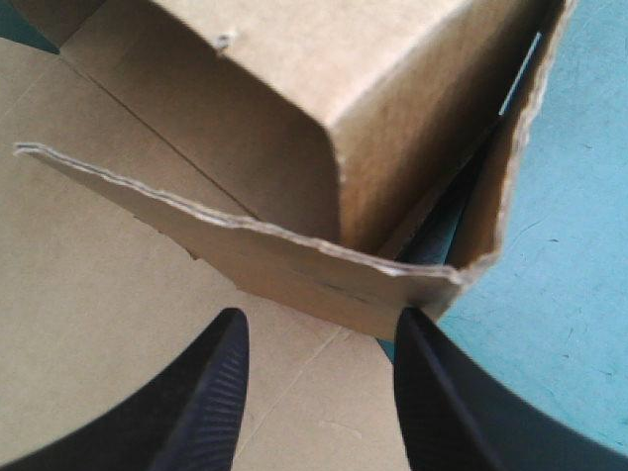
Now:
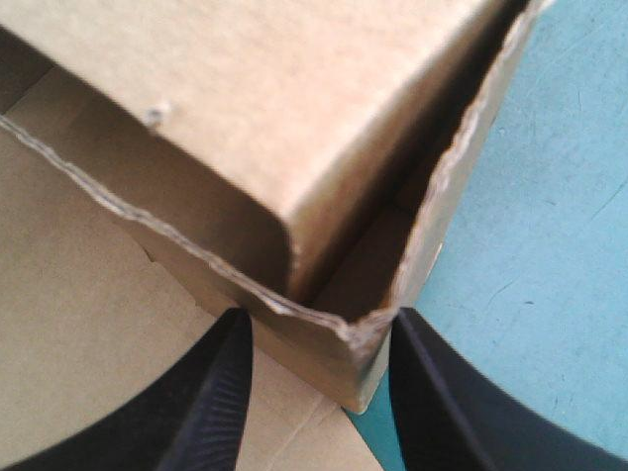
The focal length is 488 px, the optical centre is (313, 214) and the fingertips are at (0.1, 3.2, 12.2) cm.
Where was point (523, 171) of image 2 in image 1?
[561, 115]
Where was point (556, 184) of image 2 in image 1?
[593, 129]
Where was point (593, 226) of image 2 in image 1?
[627, 170]
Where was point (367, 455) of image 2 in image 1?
[388, 367]
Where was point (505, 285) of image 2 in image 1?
[532, 223]
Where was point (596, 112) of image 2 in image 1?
out of view
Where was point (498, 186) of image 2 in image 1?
[535, 129]
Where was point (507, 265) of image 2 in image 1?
[536, 205]
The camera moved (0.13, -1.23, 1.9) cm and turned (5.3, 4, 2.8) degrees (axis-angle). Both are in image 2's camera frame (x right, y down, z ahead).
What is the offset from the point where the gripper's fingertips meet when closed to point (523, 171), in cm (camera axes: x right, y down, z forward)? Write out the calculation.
In image 1: (561, 115)
Lens distortion: small
Corrected for the turn = (561, 115) rotated by (-5.3, -4, -2.8) degrees = (512, 153)
Parallax in y = 153 - 171 = -18 px
Pixels from centre = 153 - 214 = -61 px
Depth = (focal length * move down - pixels from centre * move ahead) / parallax = (488 * (-1.23) - (-61) * 1.9) / (-18) = (-600.24 - (-115.9)) / (-18) = -484.34 / (-18) = 26.9 cm
Right of the camera = (x - centre x) * depth / focal length = (523 - 313) * 26.9 / 488 = 11.6 cm
Down from the camera = (y - centre y) * depth / focal length = (171 - 214) * 26.9 / 488 = -2.4 cm
Offset = (right, down, depth) - fingertips = (11.6, -2.4, 26.9) - (0.1, 3.2, 12.2) = (11.5, -5.6, 14.7) cm
If I closed now, would that point be between the fingertips? no
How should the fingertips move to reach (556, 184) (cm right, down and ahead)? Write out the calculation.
In image 1: (593, 129)
Lens distortion: small
Corrected for the turn = (593, 129) rotated by (-5.3, -4, -2.8) degrees = (543, 165)
Parallax in y = 165 - 184 = -19 px
Pixels from centre = 165 - 214 = -49 px
Depth = (focal length * move down - pixels from centre * move ahead) / parallax = (488 * (-1.23) - (-49) * 1.9) / (-19) = (-600.24 - (-93.1)) / (-19) = -507.14 / (-19) = 26.7 cm
Right of the camera = (x - centre x) * depth / focal length = (556 - 313) * 26.7 / 488 = 13.3 cm
Down from the camera = (y - centre y) * depth / focal length = (184 - 214) * 26.7 / 488 = -1.6 cm
Offset = (right, down, depth) - fingertips = (13.3, -1.6, 26.7) - (0.1, 3.2, 12.2) = (13.2, -4.8, 14.5) cm
If I closed now, would that point be between the fingertips? no
